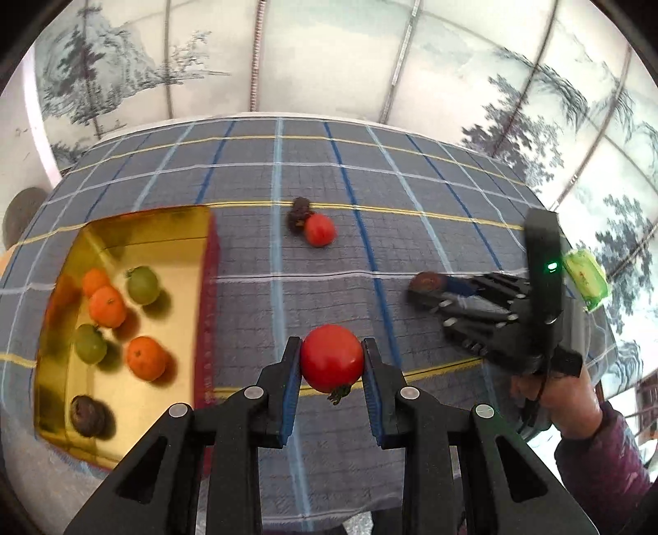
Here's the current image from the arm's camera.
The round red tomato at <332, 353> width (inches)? ~1.1 in
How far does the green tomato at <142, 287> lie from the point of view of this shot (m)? ~0.180 m
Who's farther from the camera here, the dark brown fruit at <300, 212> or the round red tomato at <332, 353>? the dark brown fruit
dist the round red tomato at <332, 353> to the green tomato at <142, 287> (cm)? ~18.7 cm
